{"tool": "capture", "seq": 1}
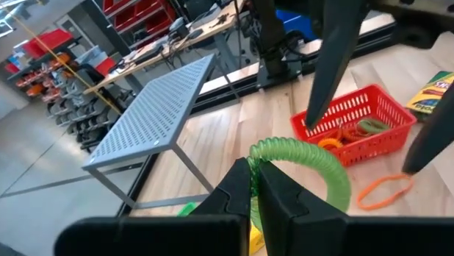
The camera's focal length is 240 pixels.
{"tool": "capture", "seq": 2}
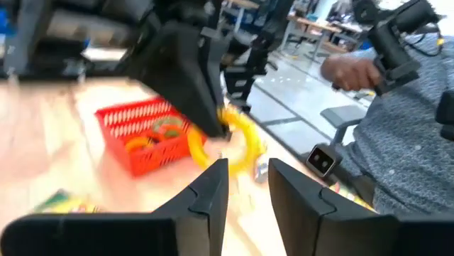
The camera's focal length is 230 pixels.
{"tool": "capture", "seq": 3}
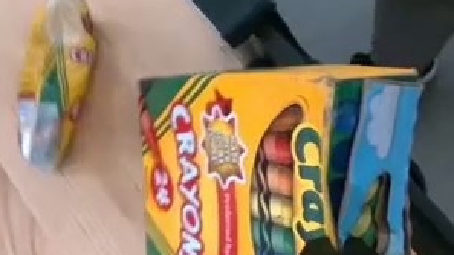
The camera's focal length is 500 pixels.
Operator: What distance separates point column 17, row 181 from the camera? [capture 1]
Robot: Close to 3.78 m.
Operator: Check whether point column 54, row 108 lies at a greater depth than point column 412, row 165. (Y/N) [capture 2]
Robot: N.
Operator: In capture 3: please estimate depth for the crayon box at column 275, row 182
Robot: It's roughly 0.12 m from the lens.
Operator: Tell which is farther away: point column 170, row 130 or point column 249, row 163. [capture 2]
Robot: Point column 170, row 130 is the farther one.
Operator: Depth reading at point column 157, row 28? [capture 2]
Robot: 0.14 m.
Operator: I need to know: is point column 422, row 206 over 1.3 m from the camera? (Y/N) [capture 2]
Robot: N.
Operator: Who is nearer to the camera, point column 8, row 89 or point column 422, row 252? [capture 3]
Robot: Looks like point column 422, row 252.
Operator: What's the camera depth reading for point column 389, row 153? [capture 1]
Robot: Roughly 0.35 m from the viewpoint.
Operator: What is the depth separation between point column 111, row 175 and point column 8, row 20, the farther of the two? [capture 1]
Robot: My estimate is 1.44 m.
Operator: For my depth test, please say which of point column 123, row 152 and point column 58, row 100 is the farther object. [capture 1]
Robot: That would be point column 58, row 100.
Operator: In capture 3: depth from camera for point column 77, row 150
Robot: Roughly 0.29 m from the viewpoint.
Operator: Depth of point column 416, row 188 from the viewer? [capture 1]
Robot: Approximately 0.30 m.
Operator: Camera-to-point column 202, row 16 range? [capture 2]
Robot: 0.18 m.
